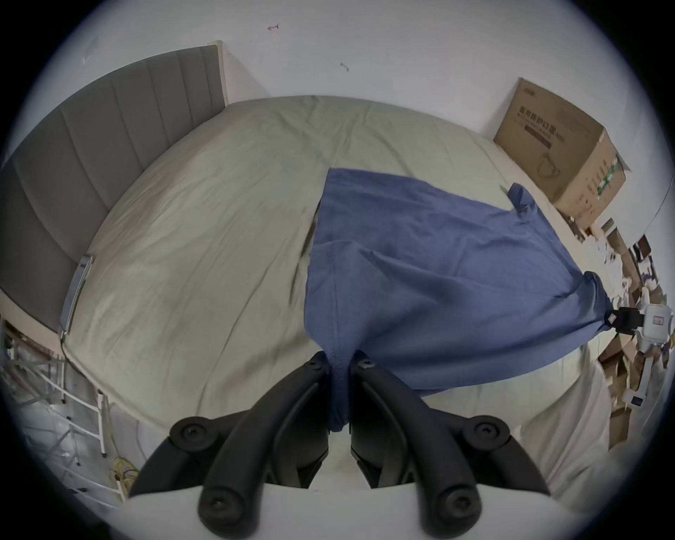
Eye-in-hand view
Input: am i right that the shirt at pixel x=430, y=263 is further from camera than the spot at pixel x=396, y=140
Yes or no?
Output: no
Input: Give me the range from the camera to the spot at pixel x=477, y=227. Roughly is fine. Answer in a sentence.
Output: Looking through the camera, the spot at pixel x=477, y=227 is about 10 inches away.
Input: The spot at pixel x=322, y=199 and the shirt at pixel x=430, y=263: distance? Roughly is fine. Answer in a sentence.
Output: The spot at pixel x=322, y=199 and the shirt at pixel x=430, y=263 sit about 7 inches from each other.
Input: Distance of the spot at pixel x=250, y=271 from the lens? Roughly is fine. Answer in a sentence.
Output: The camera sees the spot at pixel x=250, y=271 at a depth of 8 inches.
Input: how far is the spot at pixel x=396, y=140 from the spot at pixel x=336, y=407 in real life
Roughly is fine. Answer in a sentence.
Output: Between the spot at pixel x=336, y=407 and the spot at pixel x=396, y=140, the distance is 22 inches.
